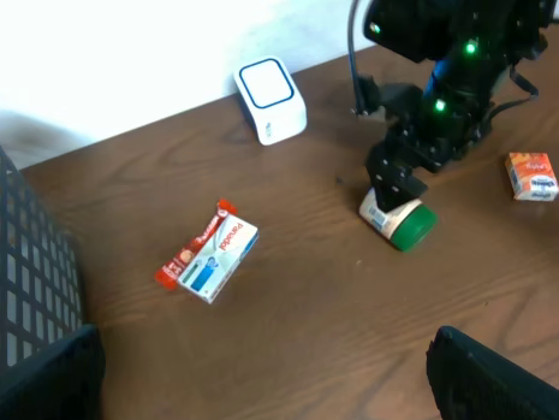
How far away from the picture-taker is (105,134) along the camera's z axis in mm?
694

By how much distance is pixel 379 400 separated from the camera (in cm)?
44.9

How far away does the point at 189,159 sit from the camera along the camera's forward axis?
0.659 m

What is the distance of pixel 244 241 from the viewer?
0.544 meters

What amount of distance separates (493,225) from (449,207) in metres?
0.063

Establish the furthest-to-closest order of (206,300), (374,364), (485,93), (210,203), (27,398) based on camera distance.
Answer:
(210,203) → (206,300) → (374,364) → (485,93) → (27,398)

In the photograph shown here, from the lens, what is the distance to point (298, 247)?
559mm

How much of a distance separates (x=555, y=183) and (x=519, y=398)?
23.84 inches

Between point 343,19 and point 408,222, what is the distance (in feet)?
1.395

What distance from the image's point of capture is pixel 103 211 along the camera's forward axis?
24.05 inches

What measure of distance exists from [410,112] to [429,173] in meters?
0.244

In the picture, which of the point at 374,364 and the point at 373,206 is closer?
the point at 374,364

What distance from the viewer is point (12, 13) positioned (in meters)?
0.493

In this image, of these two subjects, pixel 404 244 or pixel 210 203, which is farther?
pixel 210 203

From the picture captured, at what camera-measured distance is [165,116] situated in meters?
0.717

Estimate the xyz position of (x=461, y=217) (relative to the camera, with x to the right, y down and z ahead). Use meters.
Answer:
(0.261, 0.010, 0.572)

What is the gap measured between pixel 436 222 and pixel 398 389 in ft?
0.785

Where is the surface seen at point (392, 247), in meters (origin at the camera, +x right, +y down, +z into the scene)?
(0.157, 0.052, 0.552)

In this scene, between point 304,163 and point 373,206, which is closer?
point 373,206

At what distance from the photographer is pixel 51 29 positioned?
1.727 feet

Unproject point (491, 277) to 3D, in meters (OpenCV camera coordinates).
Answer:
(0.277, 0.088, 0.522)

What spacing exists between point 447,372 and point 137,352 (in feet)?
1.574

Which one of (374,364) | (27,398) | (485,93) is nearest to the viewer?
(27,398)
